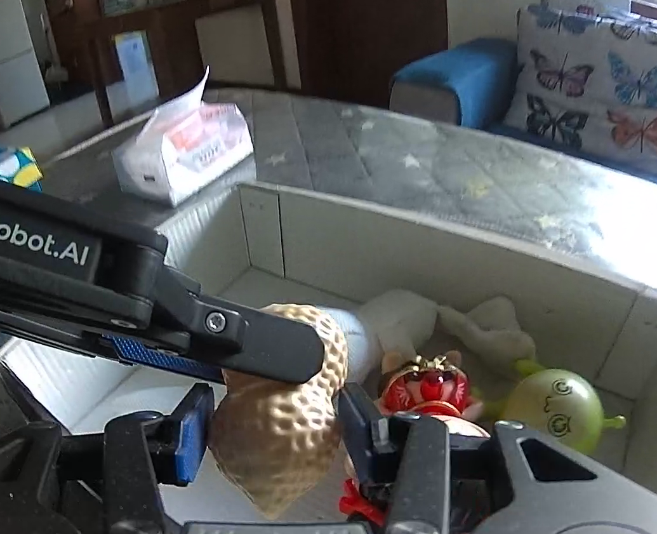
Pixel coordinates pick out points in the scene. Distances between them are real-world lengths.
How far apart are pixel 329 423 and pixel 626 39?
1565 mm

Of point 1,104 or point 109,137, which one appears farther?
point 1,104

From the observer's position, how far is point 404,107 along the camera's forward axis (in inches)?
48.83

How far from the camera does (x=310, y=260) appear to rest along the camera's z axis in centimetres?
29.9

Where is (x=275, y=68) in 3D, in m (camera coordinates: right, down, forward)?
(-0.281, -1.127, 2.499)

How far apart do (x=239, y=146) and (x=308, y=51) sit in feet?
6.962

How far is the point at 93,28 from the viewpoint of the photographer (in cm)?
215.6

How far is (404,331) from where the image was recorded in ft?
0.754

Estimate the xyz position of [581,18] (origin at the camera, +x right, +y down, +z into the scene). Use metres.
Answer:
(0.834, -0.790, 1.201)

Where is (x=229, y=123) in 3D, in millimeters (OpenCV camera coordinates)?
(-100, -149, 464)

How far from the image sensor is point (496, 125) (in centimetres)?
136.7

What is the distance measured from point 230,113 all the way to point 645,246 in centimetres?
41.5

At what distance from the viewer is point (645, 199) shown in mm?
391

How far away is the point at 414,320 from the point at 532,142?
4.108ft

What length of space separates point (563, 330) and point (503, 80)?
1.397 m

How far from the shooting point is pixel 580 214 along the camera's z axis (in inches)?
14.67

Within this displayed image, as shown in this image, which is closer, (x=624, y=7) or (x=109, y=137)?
(x=109, y=137)

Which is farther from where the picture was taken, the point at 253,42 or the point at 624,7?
the point at 253,42

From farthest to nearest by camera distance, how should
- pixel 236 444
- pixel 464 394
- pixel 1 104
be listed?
pixel 1 104
pixel 464 394
pixel 236 444

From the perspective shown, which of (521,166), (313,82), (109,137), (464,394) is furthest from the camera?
(313,82)

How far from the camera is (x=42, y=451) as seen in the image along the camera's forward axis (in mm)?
68

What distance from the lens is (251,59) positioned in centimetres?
254.0

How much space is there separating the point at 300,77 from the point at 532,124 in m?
1.486
